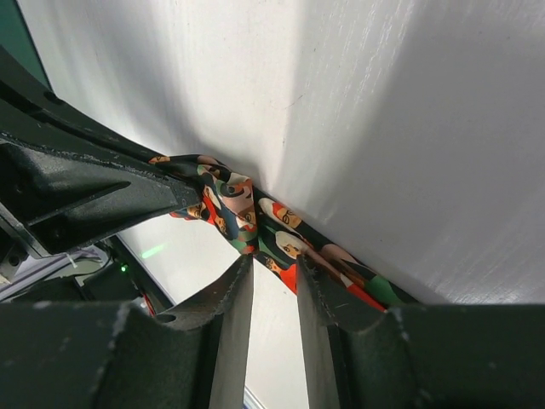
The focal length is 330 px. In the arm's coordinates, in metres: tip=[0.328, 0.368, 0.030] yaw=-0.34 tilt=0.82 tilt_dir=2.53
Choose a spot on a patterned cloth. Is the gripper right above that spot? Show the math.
Patterned cloth: pixel (256, 223)
Where the gripper would land: (278, 246)
Offset right in the image: about -0.014 m
Offset up in the image: about 0.006 m
Image right, in the arm's axes = (cos(yaw), sin(yaw)) = (cos(-0.34), sin(-0.34)) = (0.943, -0.333)
Image up, in the arm's axes = (-sin(yaw), cos(yaw)) = (0.333, 0.943)
Move = offset right * image right + offset up * image up = -0.014 * (0.943, -0.333) + 0.006 * (0.333, 0.943) = (-0.011, 0.010) m
Goal = tip + move = (0.328, 0.368) + (-0.011, 0.010) = (0.317, 0.378) m
Distance to move = sqrt((-0.011)^2 + 0.010^2) = 0.015 m
Lined up (within 0.02 m)? 0.015 < 0.02, so yes
